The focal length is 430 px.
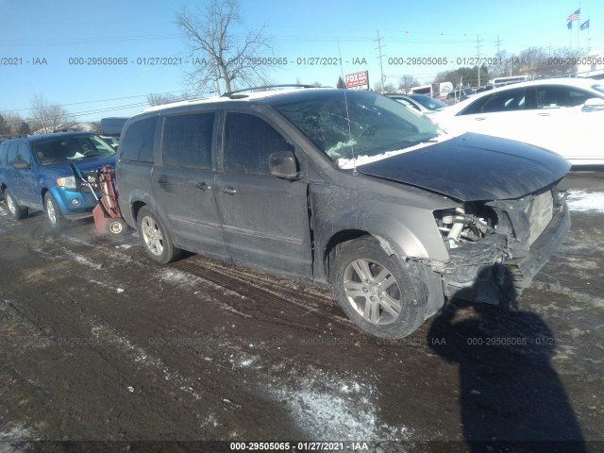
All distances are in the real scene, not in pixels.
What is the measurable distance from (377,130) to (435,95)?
36072mm

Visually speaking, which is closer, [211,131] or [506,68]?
[211,131]

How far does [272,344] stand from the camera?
342 centimetres

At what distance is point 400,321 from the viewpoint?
122 inches

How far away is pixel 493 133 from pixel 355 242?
589 cm

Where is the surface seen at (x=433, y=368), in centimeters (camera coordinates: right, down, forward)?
(90, 97, 290)

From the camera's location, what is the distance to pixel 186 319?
4.02 meters

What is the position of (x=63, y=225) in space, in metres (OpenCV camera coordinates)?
(-4.56, -0.03, 8.16)

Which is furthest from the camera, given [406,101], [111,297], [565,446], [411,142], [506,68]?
[506,68]

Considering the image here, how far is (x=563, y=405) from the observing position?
245 centimetres

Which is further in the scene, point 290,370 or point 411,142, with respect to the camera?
point 411,142

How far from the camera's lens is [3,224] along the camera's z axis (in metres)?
9.88

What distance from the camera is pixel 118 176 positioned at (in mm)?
5781

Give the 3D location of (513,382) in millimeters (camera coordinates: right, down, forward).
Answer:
(1330, 981, 2680)

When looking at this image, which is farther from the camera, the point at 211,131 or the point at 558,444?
the point at 211,131

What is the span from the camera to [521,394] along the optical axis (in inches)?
101

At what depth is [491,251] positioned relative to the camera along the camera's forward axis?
288 centimetres

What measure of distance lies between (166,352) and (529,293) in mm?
3131

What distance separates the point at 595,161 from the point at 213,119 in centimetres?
633

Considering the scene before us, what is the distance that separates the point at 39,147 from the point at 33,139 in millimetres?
269

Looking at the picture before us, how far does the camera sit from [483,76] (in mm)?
55969

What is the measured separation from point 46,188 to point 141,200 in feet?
12.6

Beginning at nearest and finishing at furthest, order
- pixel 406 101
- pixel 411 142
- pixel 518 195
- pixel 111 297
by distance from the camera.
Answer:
pixel 518 195
pixel 411 142
pixel 111 297
pixel 406 101
